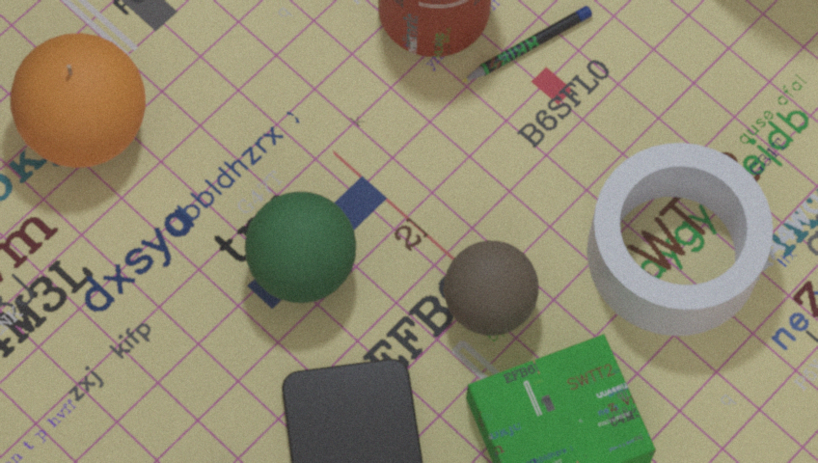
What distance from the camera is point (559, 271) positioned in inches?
55.62

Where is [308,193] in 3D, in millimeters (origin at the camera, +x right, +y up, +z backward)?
(-60, 23, -1371)

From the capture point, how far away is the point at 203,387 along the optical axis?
1.381 metres

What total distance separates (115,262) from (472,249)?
0.724ft

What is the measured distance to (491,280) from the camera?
1.350m

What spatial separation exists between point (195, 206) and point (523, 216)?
7.96 inches

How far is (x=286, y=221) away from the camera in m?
1.351

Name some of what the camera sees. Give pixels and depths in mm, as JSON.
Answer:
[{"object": "ball", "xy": [491, 287], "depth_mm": 1349}]

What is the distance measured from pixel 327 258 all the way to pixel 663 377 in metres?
0.216

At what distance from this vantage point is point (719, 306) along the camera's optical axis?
1.360 metres

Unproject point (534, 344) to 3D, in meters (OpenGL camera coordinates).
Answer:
(0.076, -0.068, -1.395)

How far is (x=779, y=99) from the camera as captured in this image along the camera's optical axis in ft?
4.782

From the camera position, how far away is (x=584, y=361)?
1.361 meters

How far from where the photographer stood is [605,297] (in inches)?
55.18

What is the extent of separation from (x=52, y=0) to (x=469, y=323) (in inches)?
13.73
